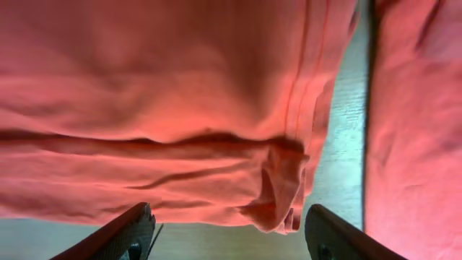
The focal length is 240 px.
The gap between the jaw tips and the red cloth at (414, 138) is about eleven centimetres.
